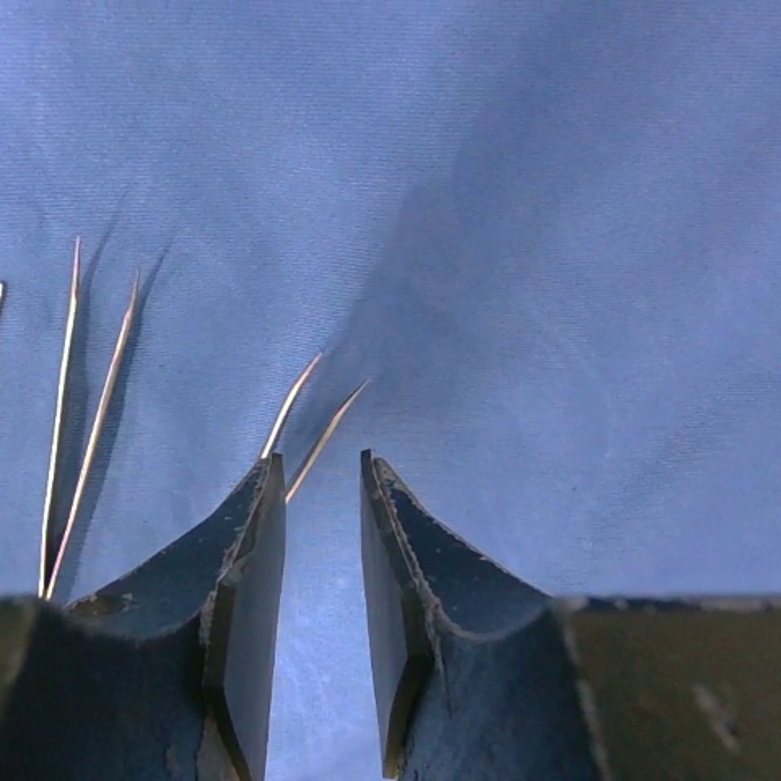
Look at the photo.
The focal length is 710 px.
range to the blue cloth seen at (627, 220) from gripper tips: 8.4 cm
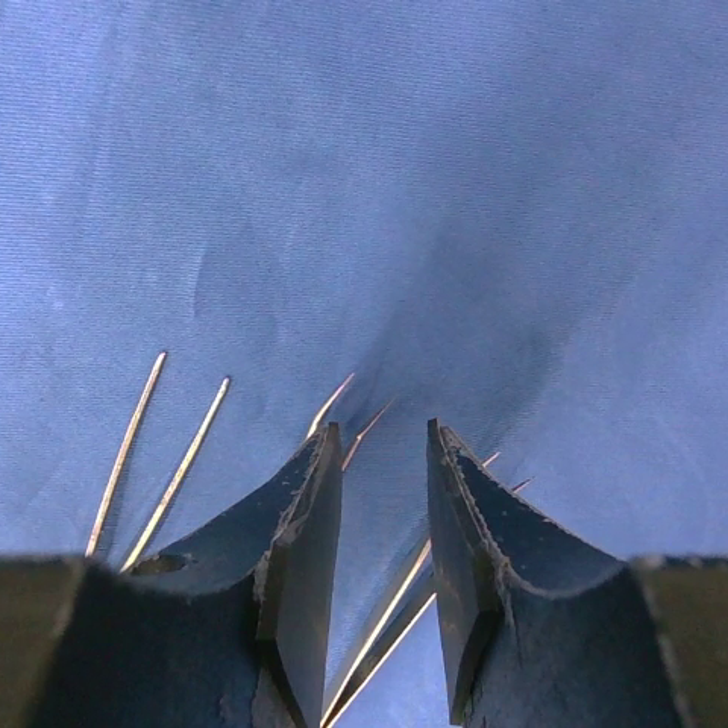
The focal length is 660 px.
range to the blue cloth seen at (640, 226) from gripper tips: 7.7 cm
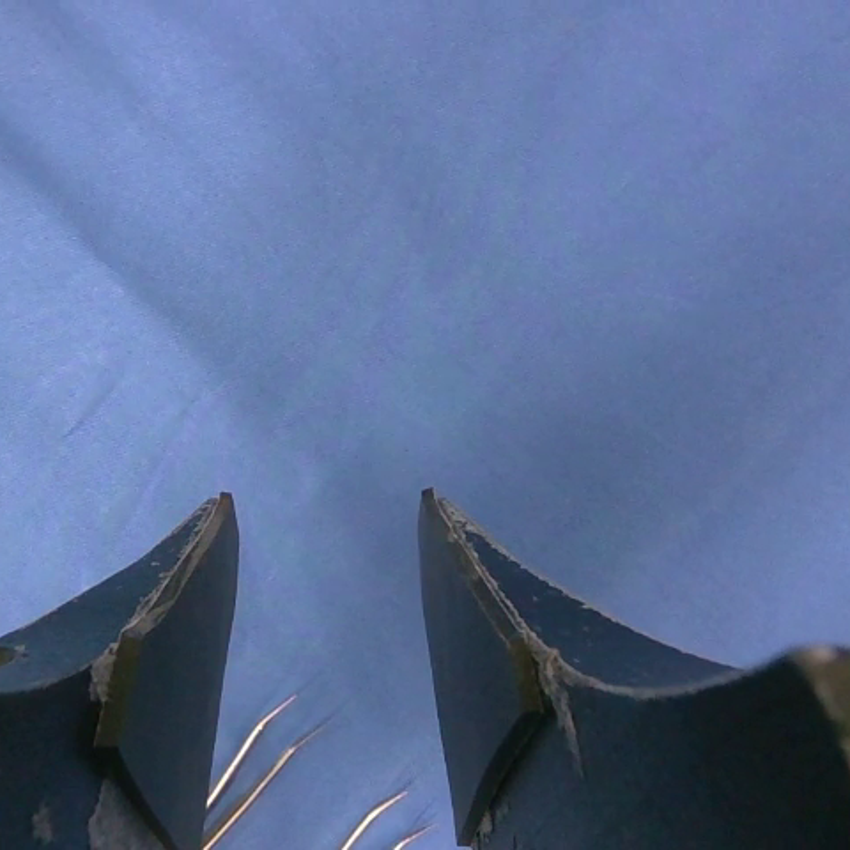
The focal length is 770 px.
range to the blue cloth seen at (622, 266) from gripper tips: 11.1 cm
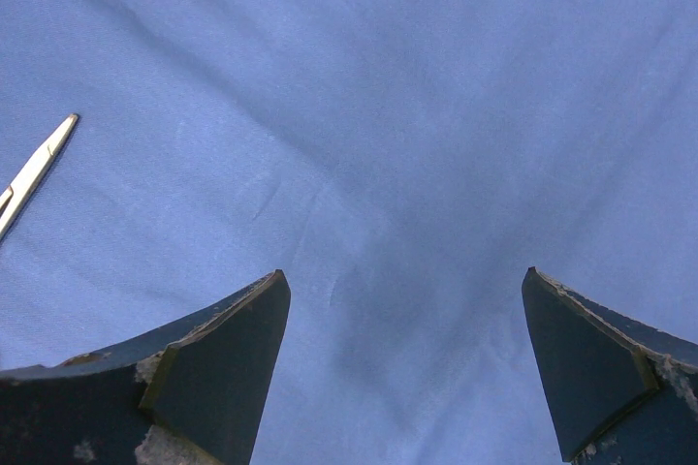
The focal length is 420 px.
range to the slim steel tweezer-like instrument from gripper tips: 18.3 cm
